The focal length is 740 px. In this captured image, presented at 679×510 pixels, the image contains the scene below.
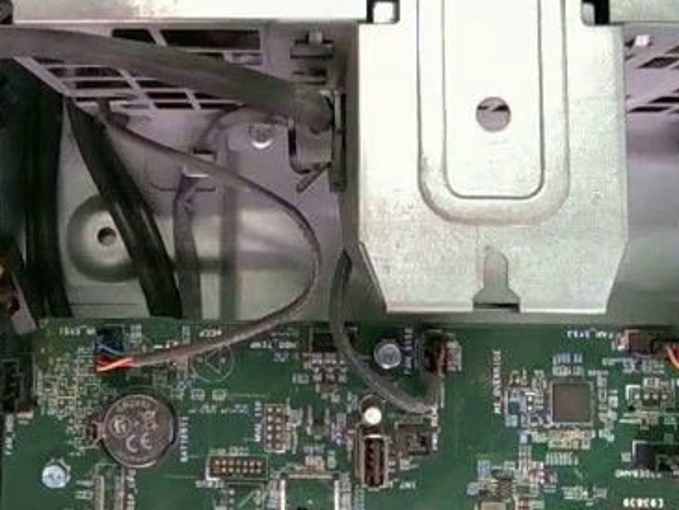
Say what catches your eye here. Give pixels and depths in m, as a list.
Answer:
- green motherboard (559, 496): 0.219 m

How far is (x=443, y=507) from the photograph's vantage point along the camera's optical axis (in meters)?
0.22

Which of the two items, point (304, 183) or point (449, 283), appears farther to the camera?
point (304, 183)

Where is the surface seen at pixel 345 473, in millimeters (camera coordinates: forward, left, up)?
(214, -1, -62)

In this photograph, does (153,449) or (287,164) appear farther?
(287,164)

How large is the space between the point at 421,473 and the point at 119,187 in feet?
0.40

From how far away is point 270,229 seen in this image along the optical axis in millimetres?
226

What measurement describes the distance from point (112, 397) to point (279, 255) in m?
0.06

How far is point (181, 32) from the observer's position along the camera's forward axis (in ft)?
0.46

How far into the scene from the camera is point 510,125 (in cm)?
13.4

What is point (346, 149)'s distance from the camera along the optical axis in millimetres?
147

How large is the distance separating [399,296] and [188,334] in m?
0.10

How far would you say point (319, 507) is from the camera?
213 millimetres

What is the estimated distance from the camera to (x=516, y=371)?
218 millimetres

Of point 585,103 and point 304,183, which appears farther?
point 304,183

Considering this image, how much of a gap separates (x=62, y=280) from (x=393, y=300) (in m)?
0.13

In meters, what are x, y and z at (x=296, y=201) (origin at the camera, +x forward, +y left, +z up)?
(0.227, 0.014, 0.017)

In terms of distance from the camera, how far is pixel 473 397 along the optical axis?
0.712 ft
